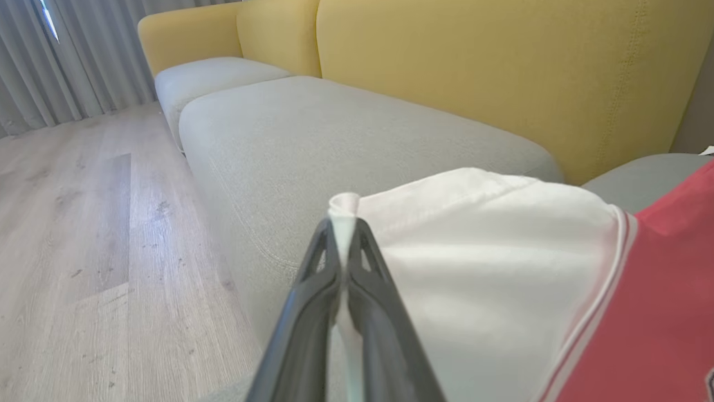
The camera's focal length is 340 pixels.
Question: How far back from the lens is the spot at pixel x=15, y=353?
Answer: Roughly 70.6 cm from the viewpoint.

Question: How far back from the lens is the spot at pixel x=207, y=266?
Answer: Roughly 92.2 cm from the viewpoint.

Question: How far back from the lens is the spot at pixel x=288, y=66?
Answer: Roughly 162.4 cm from the viewpoint.

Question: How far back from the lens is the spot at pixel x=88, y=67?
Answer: Roughly 254.0 cm from the viewpoint.

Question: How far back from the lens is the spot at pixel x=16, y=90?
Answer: Roughly 233.9 cm from the viewpoint.

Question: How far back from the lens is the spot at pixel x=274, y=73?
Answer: Roughly 147.2 cm from the viewpoint.

